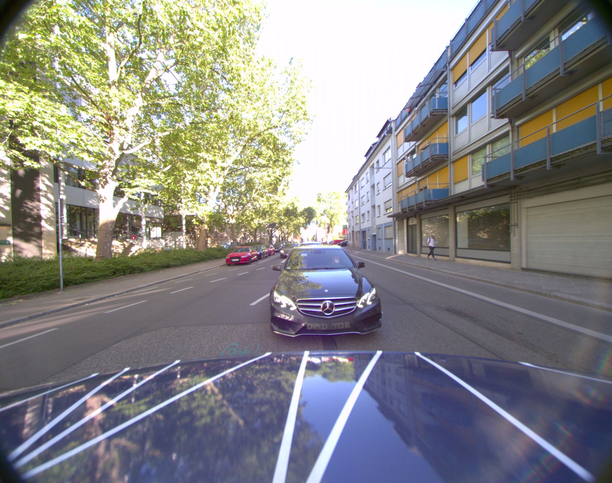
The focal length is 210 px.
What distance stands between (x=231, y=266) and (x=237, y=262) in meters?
1.47

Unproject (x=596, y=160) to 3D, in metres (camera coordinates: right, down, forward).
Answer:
(7.49, -2.16, 5.57)

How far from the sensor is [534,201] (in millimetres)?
8300

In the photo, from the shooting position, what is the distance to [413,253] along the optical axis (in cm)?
1809

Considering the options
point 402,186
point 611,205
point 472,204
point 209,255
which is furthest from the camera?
point 402,186

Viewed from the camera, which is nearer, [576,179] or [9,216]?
[576,179]

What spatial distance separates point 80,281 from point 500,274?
16758 mm

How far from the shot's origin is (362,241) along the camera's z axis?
36.0 meters

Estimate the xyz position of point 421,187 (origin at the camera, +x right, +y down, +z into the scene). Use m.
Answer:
(8.82, -4.37, 16.65)

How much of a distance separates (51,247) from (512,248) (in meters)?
25.8

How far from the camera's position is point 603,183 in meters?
6.35

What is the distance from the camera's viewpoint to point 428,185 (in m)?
15.6

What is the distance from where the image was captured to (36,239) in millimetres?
13184

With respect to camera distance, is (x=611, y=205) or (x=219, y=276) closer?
(x=611, y=205)

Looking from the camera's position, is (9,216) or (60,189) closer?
(9,216)

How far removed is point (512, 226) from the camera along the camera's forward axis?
904 cm

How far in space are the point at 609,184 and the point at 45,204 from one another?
26.4 meters

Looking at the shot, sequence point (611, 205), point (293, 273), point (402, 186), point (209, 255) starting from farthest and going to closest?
point (402, 186)
point (209, 255)
point (611, 205)
point (293, 273)

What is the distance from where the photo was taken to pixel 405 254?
19.5m

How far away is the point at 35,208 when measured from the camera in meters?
13.2

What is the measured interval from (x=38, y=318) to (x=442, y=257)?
59.2 feet

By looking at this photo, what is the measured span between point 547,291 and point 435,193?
804cm

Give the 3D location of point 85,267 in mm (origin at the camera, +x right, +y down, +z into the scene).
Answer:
(-9236, 978, 8960)
